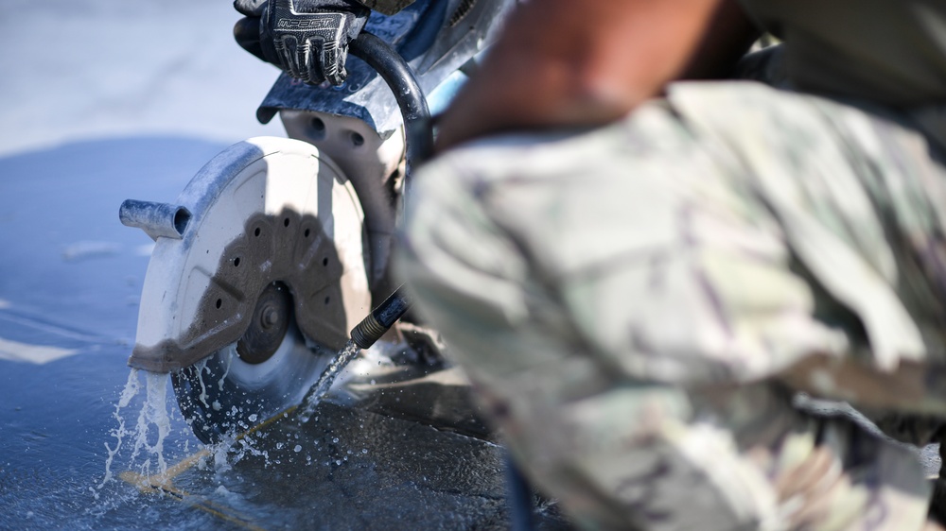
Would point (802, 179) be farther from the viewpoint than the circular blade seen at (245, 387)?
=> No.
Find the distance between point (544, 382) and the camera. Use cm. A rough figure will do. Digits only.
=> 105
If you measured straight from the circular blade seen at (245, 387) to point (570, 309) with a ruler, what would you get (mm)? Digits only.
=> 803
